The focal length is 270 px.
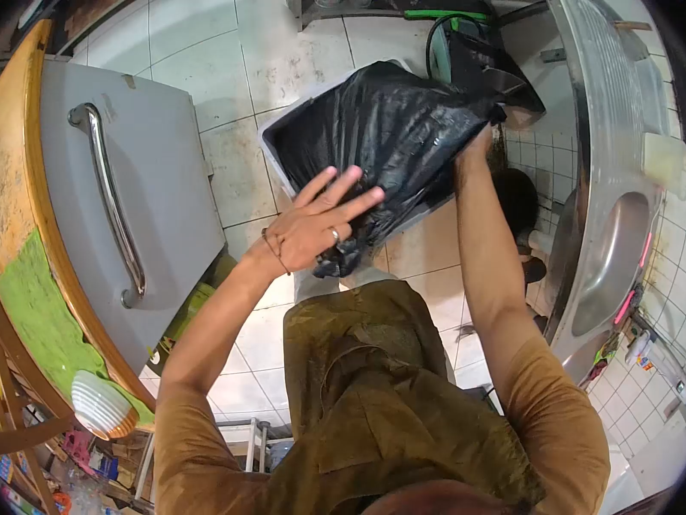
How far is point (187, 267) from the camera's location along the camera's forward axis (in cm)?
57.0

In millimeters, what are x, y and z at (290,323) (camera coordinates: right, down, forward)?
(-126, 160, 619)

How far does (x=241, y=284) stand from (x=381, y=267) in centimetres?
84.1

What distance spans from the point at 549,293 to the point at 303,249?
1.681ft

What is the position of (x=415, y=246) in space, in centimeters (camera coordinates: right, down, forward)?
(30.9, -4.9, 109.8)

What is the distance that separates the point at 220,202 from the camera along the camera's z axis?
93.8 cm

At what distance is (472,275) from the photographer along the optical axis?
336mm

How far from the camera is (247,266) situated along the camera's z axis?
32.7 cm

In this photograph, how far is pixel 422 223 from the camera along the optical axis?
42.01 inches

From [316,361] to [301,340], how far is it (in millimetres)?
72

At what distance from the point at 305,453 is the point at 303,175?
39.7 cm

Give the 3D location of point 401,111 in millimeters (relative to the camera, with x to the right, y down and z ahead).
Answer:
(79, -194, 309)

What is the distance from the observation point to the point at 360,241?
337 mm

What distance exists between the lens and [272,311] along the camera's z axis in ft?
3.81

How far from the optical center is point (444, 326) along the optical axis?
1.30 m

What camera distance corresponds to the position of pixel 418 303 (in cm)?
65.0
